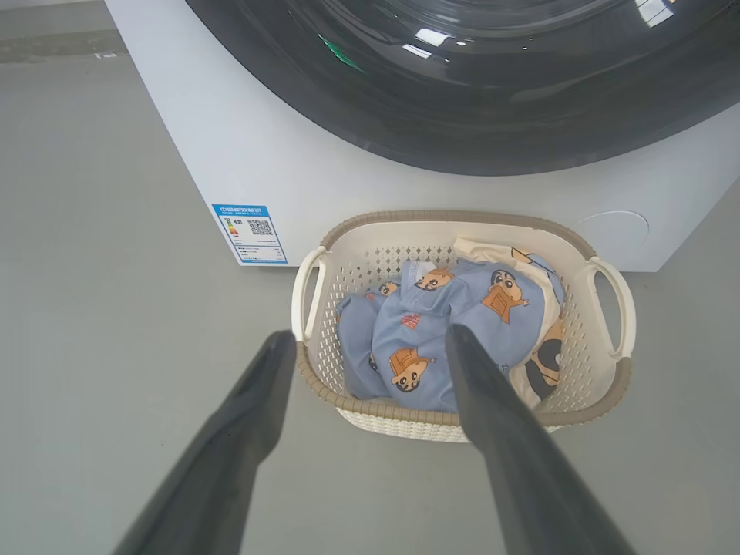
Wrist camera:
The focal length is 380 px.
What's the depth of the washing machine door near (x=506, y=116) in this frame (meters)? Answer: 0.289 m
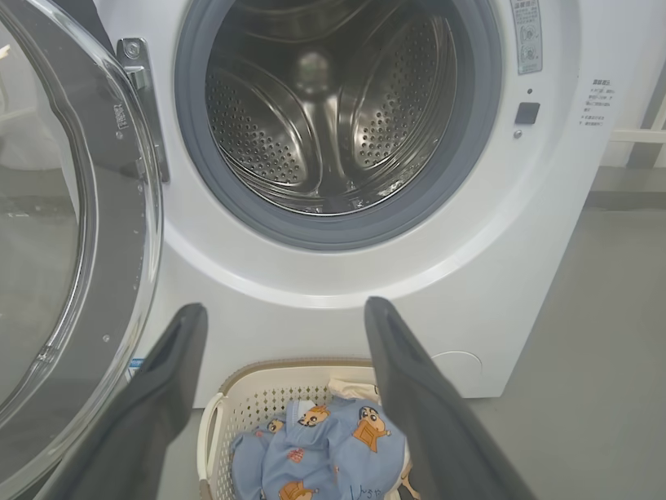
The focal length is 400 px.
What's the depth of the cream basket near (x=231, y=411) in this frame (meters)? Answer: 0.518 m
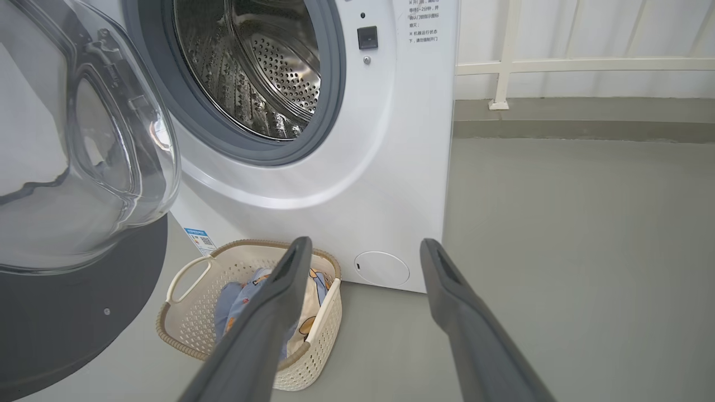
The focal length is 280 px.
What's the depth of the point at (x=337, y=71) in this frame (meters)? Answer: 0.333 m
